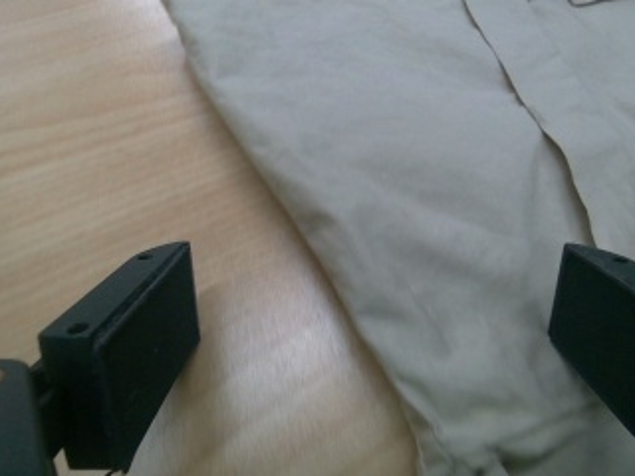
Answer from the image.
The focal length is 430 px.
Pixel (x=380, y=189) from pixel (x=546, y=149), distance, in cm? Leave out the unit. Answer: 5.2
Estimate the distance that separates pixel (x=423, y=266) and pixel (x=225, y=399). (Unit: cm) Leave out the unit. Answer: 5.4
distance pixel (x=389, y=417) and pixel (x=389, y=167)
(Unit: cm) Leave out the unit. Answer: 5.9
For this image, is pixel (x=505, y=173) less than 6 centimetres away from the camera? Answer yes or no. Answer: No.
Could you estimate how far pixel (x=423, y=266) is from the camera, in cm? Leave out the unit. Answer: 9.6
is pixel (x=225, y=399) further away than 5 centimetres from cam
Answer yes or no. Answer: Yes.
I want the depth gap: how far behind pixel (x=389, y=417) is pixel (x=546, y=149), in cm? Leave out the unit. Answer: 2.7
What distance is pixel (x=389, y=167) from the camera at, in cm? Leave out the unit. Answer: 10.8
